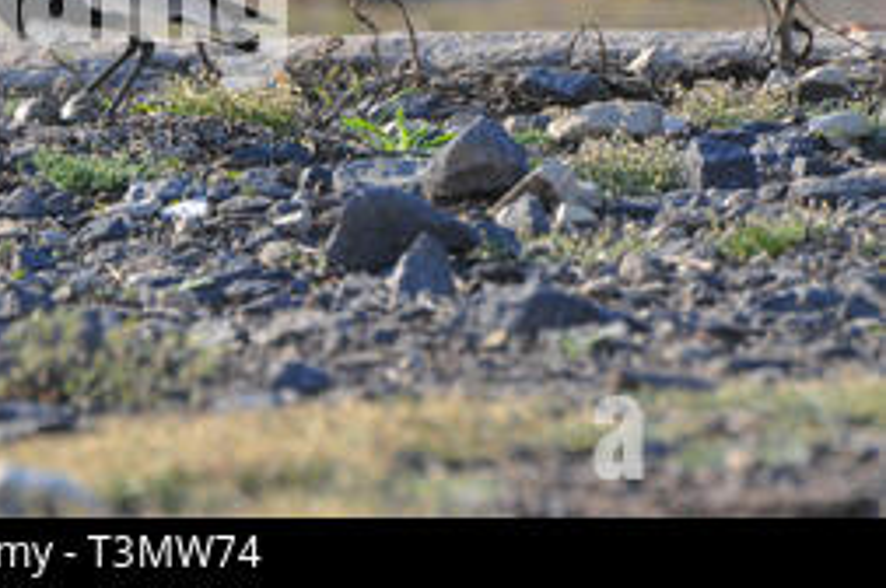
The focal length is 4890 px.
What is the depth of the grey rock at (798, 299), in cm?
981.2
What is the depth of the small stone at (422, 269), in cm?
1002.3
